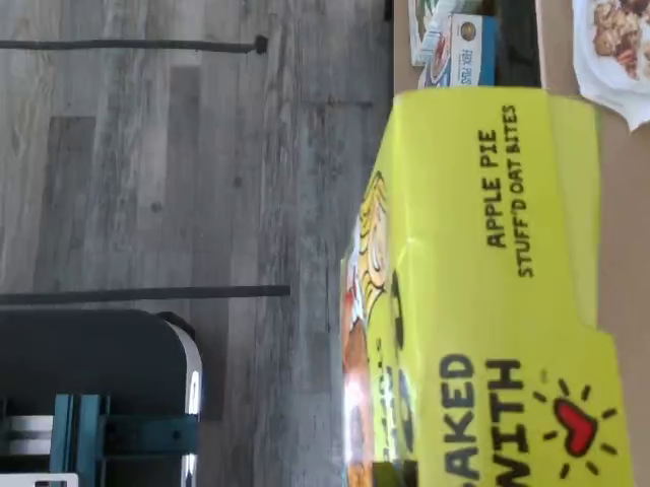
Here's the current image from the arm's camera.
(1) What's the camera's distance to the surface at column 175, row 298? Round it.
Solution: around 1.04 m
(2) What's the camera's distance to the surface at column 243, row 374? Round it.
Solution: around 1.01 m
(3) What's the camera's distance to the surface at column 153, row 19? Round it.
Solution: around 1.17 m
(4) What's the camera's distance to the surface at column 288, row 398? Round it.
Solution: around 1.01 m
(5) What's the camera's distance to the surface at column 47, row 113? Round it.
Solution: around 1.12 m
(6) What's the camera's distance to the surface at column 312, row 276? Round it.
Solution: around 1.06 m
